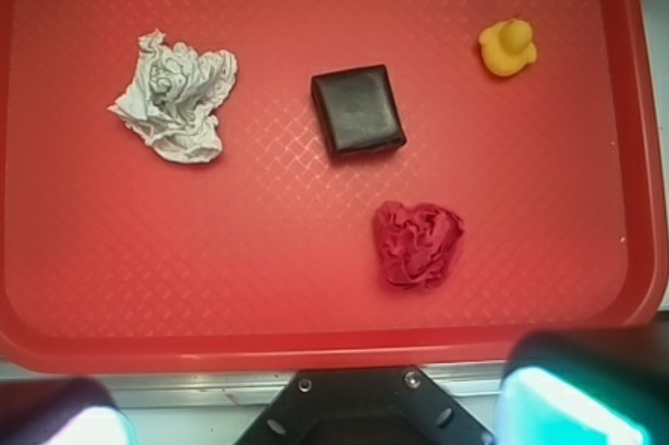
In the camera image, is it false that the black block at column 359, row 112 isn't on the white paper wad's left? no
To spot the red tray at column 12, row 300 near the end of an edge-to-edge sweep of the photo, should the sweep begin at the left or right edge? right
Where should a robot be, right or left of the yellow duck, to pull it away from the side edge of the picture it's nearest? left
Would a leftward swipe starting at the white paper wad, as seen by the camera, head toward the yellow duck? no
